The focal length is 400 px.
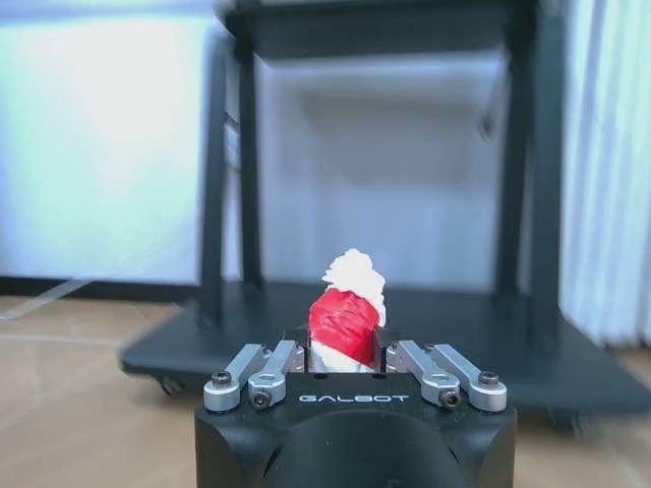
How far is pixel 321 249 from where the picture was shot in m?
0.919

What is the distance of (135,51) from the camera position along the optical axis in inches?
35.96

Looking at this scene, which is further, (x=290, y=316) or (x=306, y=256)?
(x=306, y=256)

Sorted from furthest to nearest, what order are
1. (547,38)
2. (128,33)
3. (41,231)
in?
(41,231), (128,33), (547,38)

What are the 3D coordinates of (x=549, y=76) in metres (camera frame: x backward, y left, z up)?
(-0.530, -0.310, 0.230)

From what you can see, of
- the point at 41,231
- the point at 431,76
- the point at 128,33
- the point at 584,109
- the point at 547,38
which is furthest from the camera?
the point at 41,231

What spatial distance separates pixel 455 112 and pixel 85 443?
2.789 ft

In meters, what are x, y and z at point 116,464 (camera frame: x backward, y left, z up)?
(-0.465, 0.240, -0.256)

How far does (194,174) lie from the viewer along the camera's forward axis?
3.082 ft

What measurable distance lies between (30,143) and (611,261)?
1.338 m

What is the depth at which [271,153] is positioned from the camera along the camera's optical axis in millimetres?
902

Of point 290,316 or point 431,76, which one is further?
point 431,76

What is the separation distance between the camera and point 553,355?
54.4cm

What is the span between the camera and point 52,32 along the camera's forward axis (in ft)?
3.083

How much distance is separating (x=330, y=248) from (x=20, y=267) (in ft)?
2.789

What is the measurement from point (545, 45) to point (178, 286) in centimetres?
89.1

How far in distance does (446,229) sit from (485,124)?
9.06 inches

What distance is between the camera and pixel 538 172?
0.540m

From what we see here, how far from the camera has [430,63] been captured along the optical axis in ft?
2.662

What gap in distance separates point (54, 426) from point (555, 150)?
0.775 metres

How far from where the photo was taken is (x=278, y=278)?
0.942 metres

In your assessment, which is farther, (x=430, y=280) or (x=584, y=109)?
(x=430, y=280)

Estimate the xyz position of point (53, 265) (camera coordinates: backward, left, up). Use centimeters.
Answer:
(-105.6, 71.2, -5.0)
